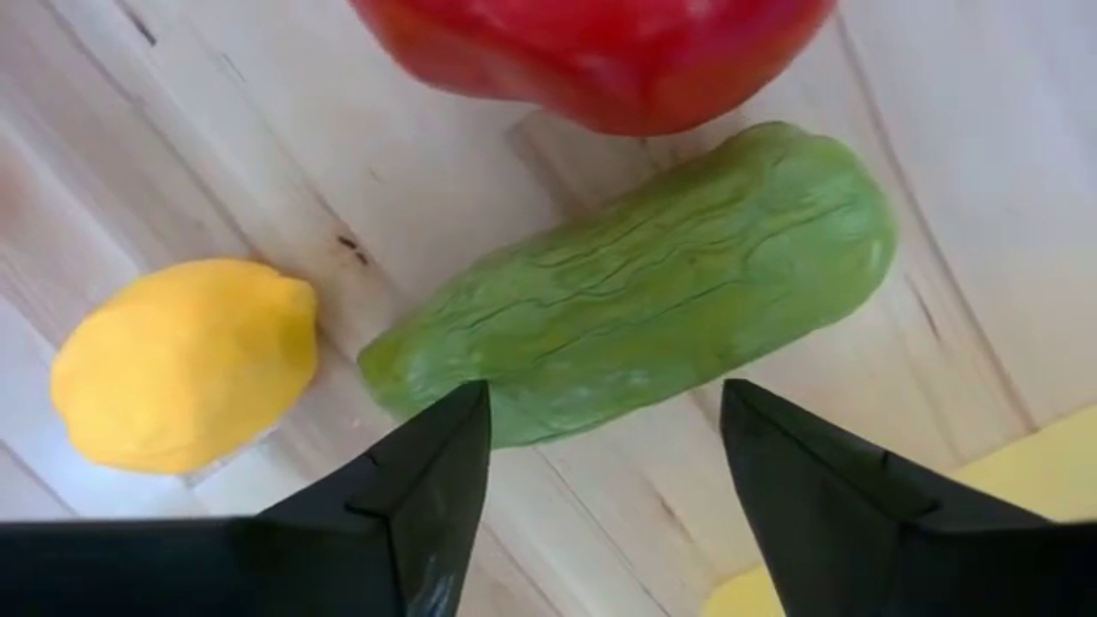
Input: Range to the small yellow lemon at <180, 359>?
Output: 4.8 inches.
Input: I'd like to know the width of the small yellow lemon at <180, 359>.
Output: 1.8 inches.
Input: Give an estimate of the distance between the small yellow lemon at <180, 359> and the red bell pepper at <599, 41>.
Output: 4.5 inches.
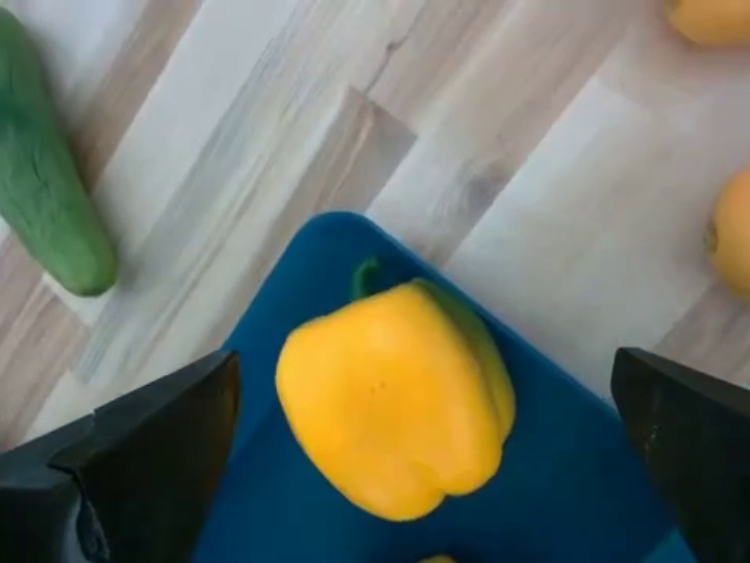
Input: Range to the yellow bell pepper at <400, 393>?
Output: 6.2 inches.
Input: I'd like to know the width of the yellow bell pepper at <400, 393>.
Output: 3.0 inches.
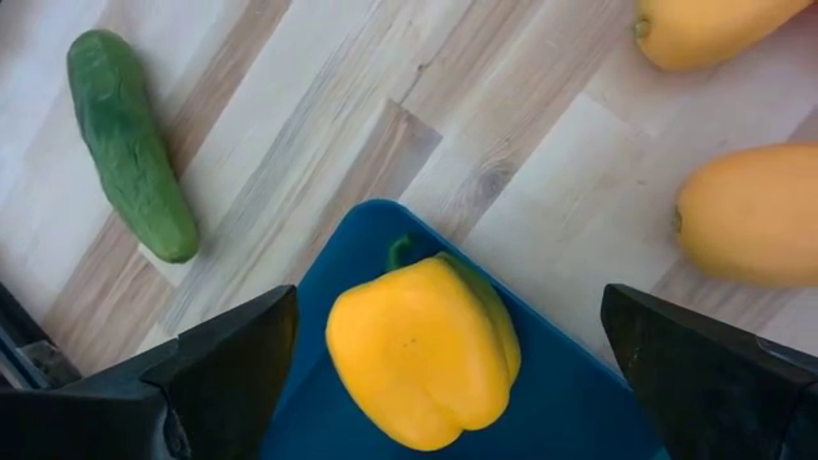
Input: Range to the yellow bell pepper at <424, 348>?
Output: 6.3 inches.
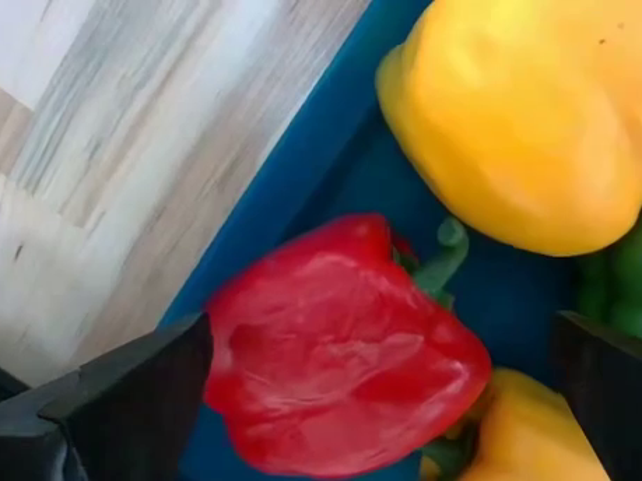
Input: Range to the red bell pepper at <334, 367>?
Output: 4.7 inches.
